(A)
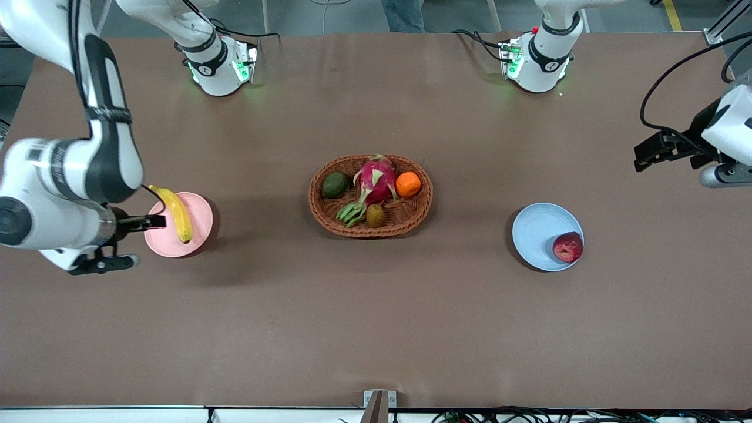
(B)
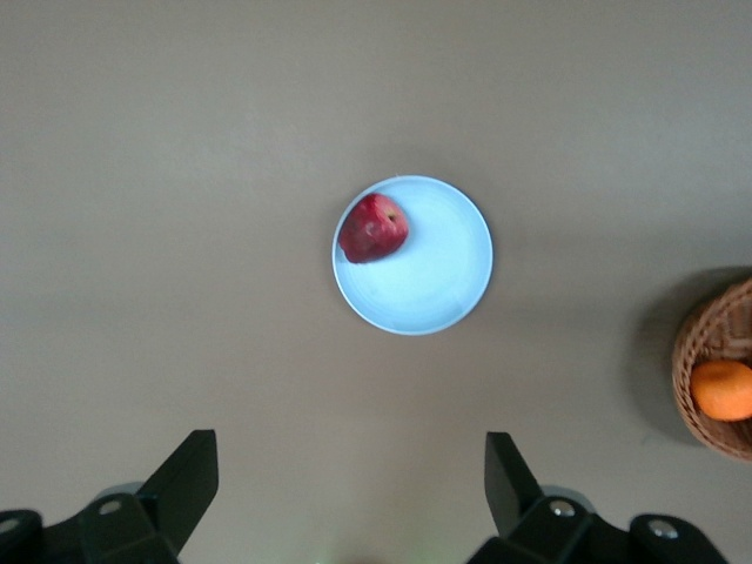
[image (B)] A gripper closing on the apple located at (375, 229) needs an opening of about 3.3 inches.
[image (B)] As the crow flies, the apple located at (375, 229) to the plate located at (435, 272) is 4.3 inches.
